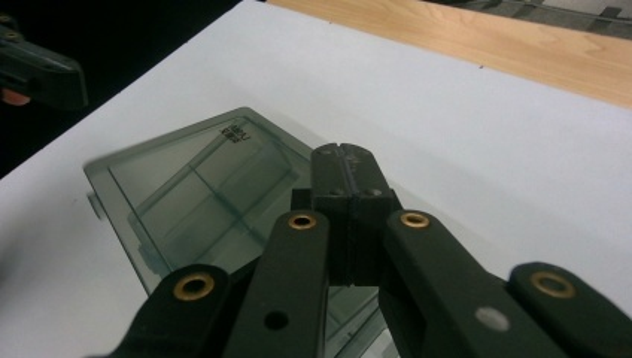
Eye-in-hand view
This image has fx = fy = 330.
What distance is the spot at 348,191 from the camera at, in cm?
8.6 cm.
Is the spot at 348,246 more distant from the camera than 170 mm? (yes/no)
No.
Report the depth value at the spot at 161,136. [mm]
377 mm.
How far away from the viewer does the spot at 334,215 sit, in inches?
3.3 in.
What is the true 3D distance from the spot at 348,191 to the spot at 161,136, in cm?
35.0 cm.
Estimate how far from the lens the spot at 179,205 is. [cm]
28.9 cm.
